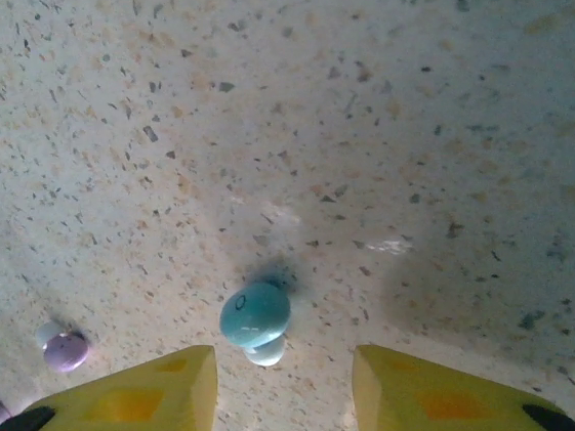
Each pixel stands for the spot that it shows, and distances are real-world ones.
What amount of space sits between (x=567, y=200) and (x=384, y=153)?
0.106ft

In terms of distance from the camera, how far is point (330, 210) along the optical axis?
0.091 m

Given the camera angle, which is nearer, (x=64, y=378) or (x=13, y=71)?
(x=13, y=71)

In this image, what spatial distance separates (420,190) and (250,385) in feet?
0.317

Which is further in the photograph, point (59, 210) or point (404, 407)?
point (59, 210)

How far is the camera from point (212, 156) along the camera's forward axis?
0.323ft

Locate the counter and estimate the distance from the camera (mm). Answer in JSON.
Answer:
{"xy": [379, 120], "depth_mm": 77}

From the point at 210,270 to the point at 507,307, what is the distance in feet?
0.255

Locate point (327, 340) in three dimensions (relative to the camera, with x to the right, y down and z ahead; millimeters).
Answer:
(11, 35, 112)

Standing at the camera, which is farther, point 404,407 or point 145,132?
point 145,132

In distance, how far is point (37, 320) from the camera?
0.647 feet

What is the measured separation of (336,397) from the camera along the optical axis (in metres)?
0.122

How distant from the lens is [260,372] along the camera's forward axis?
0.437 feet

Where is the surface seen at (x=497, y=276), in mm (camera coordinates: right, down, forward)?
(43, 12, 82)

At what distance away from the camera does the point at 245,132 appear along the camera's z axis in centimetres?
9.1

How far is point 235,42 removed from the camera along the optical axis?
0.082 meters

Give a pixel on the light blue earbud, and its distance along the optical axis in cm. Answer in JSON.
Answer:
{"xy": [254, 315], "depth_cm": 10.1}

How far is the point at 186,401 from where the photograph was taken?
0.216 ft

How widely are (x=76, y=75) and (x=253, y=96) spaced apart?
5.4 centimetres
